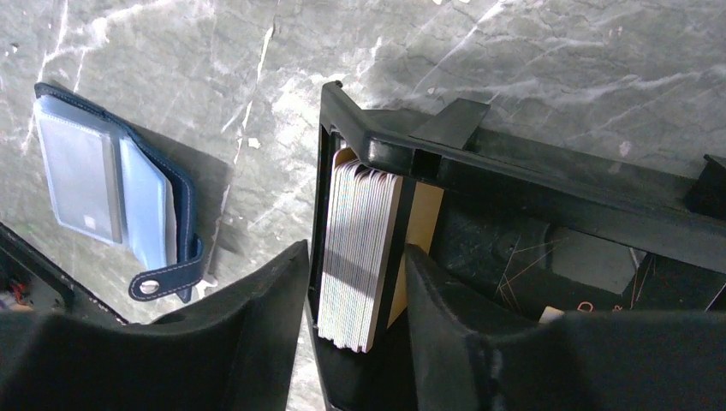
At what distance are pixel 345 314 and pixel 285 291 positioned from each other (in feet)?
0.17

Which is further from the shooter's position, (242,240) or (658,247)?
(242,240)

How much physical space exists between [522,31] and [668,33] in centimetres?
4.6

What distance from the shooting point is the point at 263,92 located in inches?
7.67

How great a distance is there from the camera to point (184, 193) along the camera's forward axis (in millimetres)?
216

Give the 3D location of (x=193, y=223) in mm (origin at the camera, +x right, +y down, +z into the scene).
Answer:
(-109, 12, 228)

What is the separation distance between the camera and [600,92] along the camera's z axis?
13.8 cm

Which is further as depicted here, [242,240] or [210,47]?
[242,240]

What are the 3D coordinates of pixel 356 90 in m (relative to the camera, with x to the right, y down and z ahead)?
(-0.006, -0.053, 0.175)

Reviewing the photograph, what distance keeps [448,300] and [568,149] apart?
99 mm

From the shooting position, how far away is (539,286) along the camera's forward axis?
175 millimetres

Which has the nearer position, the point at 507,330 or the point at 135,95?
the point at 507,330

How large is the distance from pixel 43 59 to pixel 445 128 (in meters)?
0.30

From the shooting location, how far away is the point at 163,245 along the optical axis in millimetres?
231

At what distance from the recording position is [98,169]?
250 millimetres

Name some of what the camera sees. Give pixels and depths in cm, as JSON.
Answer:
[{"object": "black box", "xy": [513, 171], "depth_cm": 8.6}]

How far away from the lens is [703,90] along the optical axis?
126 mm

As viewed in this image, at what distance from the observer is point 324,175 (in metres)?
0.14
